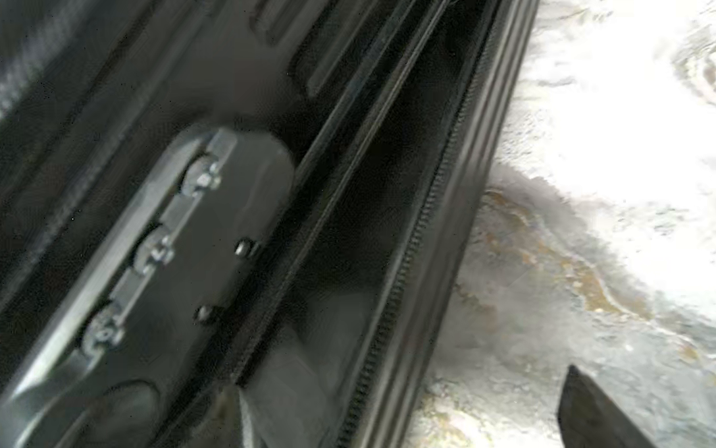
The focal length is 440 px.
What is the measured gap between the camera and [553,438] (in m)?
0.193

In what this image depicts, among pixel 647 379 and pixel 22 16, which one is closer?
pixel 22 16

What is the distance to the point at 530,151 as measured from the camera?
0.233 m

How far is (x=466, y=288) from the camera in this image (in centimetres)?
22.5

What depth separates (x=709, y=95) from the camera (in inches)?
8.07

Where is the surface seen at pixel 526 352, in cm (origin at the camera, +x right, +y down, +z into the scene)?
(7.9, 5.4, 20.6)

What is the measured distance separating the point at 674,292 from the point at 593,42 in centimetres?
13.8

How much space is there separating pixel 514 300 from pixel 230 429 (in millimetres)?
160

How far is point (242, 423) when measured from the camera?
95 millimetres

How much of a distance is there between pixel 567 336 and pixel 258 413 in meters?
0.135

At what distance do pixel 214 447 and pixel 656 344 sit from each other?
0.185 metres

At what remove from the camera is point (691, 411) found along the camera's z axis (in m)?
0.176

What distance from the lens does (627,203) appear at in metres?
0.207

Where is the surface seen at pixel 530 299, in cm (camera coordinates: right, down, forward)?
(8.4, 3.3, 21.2)

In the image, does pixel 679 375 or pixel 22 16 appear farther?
pixel 679 375

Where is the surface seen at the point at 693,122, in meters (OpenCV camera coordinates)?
(0.173, -0.048, 0.204)

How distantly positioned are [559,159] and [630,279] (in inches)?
2.60

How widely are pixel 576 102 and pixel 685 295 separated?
0.106 metres

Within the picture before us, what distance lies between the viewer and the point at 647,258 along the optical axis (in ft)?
0.645

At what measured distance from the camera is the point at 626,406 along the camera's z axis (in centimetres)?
18.5
